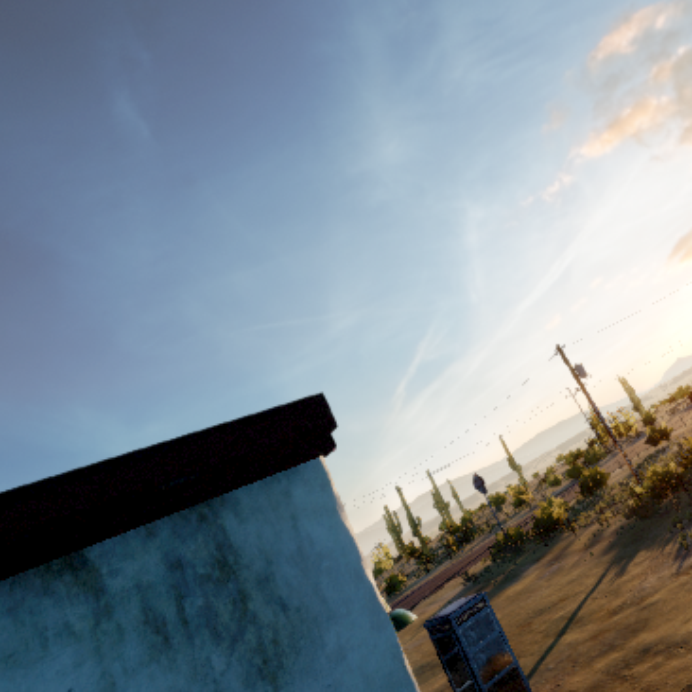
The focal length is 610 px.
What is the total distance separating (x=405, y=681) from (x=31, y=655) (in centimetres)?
134

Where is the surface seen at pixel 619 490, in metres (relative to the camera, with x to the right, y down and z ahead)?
(17.39, 8.94, 37.81)

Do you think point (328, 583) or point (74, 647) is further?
point (328, 583)

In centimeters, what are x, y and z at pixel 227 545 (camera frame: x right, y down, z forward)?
(-44, 76, 259)

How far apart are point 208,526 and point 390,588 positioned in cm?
5177

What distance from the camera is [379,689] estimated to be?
8.41 feet

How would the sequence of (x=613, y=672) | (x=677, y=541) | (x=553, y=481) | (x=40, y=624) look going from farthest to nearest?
1. (x=553, y=481)
2. (x=677, y=541)
3. (x=613, y=672)
4. (x=40, y=624)

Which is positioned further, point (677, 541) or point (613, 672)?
point (677, 541)

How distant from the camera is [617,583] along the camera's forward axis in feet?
63.0

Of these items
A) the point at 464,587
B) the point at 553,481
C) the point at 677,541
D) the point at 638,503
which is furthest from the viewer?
the point at 553,481

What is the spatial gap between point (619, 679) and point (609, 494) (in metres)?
26.7

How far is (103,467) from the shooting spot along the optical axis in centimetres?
246

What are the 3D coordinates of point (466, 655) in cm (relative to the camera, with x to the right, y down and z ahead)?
(235, 565, 1199)

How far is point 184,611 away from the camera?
244 cm

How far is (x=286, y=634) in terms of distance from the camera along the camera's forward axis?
2529 millimetres

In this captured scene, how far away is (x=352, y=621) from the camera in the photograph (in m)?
2.64

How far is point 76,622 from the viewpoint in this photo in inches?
90.9

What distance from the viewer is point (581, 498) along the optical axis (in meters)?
42.1

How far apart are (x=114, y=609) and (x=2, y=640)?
32 cm

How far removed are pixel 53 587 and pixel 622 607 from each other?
58.8 feet

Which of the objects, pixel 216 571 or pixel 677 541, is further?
pixel 677 541

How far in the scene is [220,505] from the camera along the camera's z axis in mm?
2646

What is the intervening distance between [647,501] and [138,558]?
2920 centimetres
